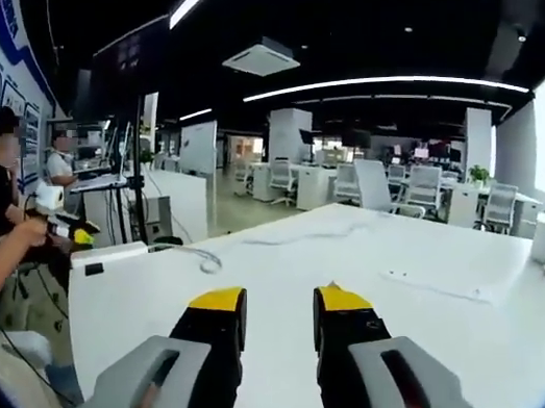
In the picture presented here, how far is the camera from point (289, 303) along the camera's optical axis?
365mm

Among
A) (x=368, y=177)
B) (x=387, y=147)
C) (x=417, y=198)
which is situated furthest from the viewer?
(x=387, y=147)

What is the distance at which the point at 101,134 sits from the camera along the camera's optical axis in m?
3.27

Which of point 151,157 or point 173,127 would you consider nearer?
point 151,157

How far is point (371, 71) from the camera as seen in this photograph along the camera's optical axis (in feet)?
10.91

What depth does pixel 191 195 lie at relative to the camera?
1992 millimetres

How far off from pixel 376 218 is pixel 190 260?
785 millimetres

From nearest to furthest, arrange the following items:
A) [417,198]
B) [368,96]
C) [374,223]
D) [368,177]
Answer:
[374,223] → [368,177] → [417,198] → [368,96]

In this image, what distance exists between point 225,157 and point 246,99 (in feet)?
4.96

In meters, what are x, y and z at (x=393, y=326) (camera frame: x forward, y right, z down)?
(0.279, 0.194, 0.205)

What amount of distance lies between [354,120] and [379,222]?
5.07 meters

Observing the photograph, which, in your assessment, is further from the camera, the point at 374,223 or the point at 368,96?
the point at 368,96

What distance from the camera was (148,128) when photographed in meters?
2.77

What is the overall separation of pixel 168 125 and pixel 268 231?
5.10 m

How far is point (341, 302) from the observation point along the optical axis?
0.09 m

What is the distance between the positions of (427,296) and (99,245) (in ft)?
6.82

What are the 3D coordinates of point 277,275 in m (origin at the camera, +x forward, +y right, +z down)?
(0.462, 0.011, 0.156)

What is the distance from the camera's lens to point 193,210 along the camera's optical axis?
2041 millimetres

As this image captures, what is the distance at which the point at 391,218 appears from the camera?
903 mm

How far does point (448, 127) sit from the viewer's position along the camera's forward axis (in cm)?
392.6

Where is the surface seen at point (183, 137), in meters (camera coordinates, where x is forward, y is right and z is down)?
(2.828, -1.261, -0.918)

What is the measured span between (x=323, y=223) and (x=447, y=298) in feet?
1.82

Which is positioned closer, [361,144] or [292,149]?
[361,144]
